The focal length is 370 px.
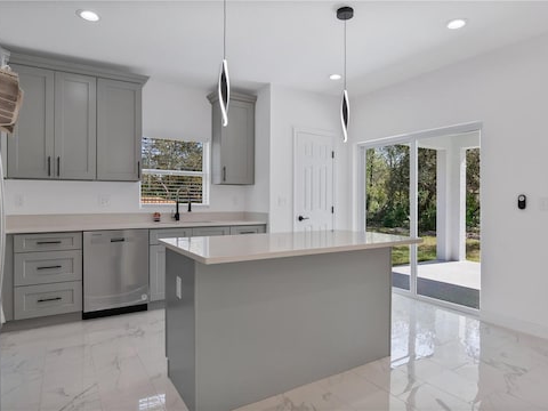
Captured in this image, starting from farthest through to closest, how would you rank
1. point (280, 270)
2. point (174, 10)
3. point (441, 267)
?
point (441, 267) > point (174, 10) > point (280, 270)

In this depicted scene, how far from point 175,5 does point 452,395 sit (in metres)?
3.30

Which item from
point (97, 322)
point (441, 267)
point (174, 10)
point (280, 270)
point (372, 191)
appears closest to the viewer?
point (280, 270)

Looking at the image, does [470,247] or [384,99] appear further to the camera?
[384,99]

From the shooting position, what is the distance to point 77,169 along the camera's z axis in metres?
3.84

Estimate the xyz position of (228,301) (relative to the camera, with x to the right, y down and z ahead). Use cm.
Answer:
(-25, 55, 208)

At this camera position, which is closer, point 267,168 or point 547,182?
point 547,182

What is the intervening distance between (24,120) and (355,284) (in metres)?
3.42

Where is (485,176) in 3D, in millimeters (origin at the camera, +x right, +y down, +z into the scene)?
(2119, -291, 3678)

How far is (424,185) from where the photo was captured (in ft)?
14.4

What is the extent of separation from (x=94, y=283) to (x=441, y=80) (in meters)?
4.22

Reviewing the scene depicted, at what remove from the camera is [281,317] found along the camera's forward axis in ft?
7.50

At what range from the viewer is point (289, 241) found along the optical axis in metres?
2.38

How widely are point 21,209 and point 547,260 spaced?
16.6 feet

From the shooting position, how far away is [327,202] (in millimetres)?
5126

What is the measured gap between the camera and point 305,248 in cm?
207

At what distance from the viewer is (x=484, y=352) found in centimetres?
292

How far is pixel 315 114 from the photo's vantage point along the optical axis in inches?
198

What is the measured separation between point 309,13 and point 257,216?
2.61m

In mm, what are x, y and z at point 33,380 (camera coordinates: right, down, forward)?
(-1565, 1142, 2408)

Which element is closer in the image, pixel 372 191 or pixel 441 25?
pixel 441 25

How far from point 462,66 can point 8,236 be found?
4685 mm

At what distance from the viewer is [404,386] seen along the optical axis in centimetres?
237
